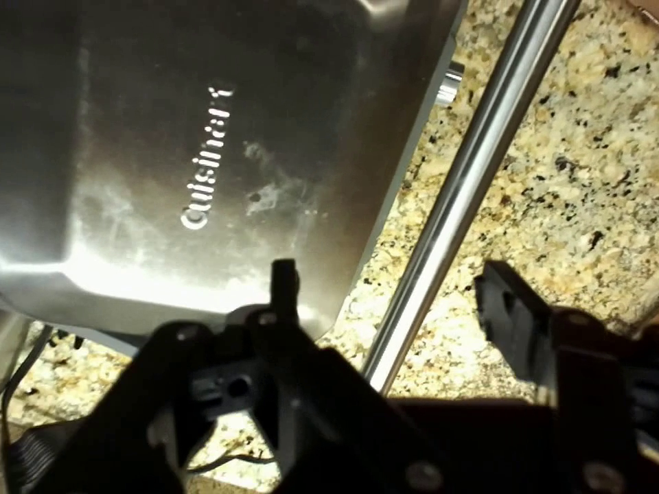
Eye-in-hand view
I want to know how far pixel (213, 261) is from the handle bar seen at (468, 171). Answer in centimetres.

roughly 14.4 centimetres

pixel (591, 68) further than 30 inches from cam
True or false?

False

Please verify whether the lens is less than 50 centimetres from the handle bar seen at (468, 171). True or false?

True

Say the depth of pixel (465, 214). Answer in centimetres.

25.8 centimetres or so.

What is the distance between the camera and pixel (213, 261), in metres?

0.281 metres.

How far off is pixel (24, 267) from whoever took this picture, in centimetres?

Depth: 25.7 centimetres.

